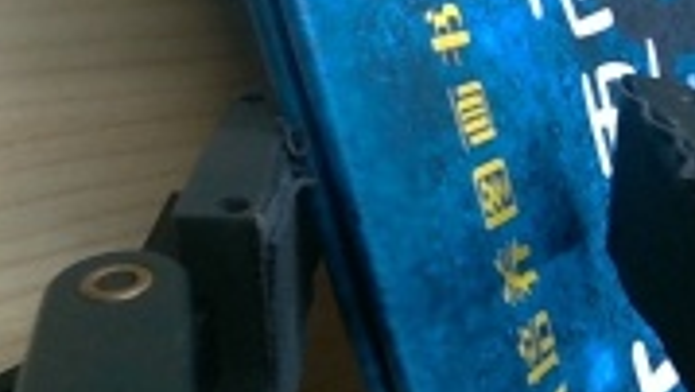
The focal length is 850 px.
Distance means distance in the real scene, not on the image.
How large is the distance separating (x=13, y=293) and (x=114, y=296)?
86 millimetres

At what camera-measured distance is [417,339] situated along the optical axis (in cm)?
9.4

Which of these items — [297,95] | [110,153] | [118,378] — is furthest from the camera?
[110,153]

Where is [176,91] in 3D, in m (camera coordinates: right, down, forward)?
(-0.034, -0.021, 0.168)

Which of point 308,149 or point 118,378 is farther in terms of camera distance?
point 308,149

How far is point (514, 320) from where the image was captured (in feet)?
0.352

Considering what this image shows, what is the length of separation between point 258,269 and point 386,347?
0.021 m

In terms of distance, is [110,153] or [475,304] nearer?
[475,304]

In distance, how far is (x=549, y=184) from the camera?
0.409 feet

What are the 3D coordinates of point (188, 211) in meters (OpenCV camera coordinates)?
(-0.014, 0.001, 0.077)

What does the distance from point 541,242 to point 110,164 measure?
84 millimetres

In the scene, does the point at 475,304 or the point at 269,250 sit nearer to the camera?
the point at 269,250

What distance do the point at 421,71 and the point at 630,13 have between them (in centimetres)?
8.3

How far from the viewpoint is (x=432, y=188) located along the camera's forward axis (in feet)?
0.327

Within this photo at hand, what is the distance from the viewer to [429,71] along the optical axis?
0.105 meters

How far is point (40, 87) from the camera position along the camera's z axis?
0.154 m

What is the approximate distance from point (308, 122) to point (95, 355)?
3.6 centimetres

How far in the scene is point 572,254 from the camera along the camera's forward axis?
0.125 meters

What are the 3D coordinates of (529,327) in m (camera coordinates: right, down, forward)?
(0.024, 0.017, 0.110)

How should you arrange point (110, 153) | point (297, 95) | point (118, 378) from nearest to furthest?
point (118, 378) → point (297, 95) → point (110, 153)

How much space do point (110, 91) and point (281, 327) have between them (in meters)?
0.093

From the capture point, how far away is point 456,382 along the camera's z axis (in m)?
0.096

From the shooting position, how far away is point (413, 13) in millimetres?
105
